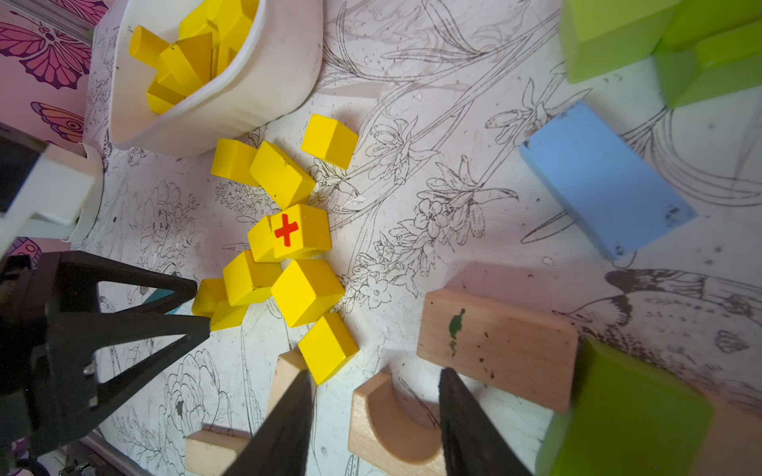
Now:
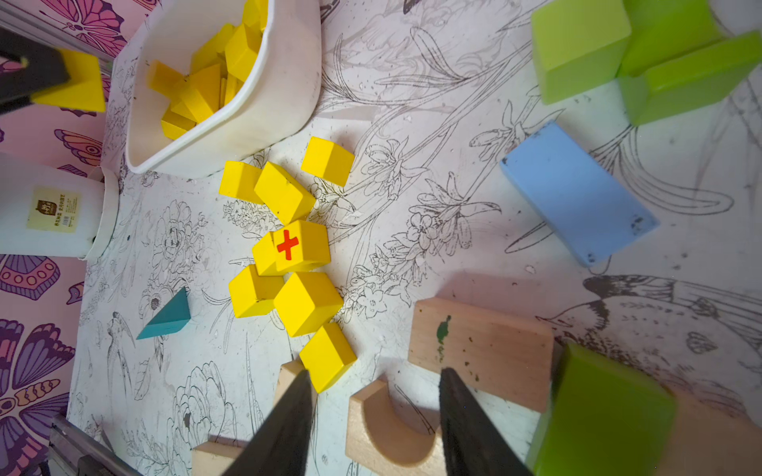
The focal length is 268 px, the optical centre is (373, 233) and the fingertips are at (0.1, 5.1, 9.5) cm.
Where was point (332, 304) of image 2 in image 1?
[333, 294]
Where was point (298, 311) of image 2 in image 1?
[298, 300]
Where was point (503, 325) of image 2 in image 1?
[522, 321]
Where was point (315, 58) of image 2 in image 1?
[316, 28]
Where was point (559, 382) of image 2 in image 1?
[583, 381]
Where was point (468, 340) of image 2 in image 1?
[483, 335]
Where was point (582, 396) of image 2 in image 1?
[608, 397]
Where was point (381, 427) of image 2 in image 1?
[385, 421]
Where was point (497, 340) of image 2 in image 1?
[516, 336]
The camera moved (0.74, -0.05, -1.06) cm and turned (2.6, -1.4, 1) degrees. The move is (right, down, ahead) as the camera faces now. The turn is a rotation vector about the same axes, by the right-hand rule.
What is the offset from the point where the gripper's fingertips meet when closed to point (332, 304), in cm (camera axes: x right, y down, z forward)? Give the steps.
Same point in image 1: (333, 294)
Lens distortion: small
Without the rotation = (333, 294) rotated by (-2.6, 1.4, -1) degrees = (340, 307)
Parallax in x = 340 - 332 = 8 px, too small to triangulate
Estimated depth ≈ 18.4 cm
Right of the camera ≈ -2.8 cm
Down from the camera ≈ 4.6 cm
From the fingertips = (right, down, depth) - fingertips = (-2.8, 4.6, 18.4) - (0.1, 5.1, 9.5) = (-2.9, -0.5, 8.9) cm
Between the fingers? no
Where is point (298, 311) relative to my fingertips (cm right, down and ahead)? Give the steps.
Same point in image 1: (298, 300)
Lens distortion: small
Without the rotation = (298, 300) rotated by (-2.6, 1.4, -1) degrees = (305, 314)
Parallax in x = 305 - 298 = 7 px, too small to triangulate
Estimated depth ≈ 17.8 cm
Right of the camera ≈ -5.0 cm
Down from the camera ≈ 4.9 cm
From the fingertips = (right, down, depth) - fingertips = (-5.0, 4.9, 17.8) - (0.1, 5.1, 9.5) = (-5.1, -0.2, 8.3) cm
Between the fingers? no
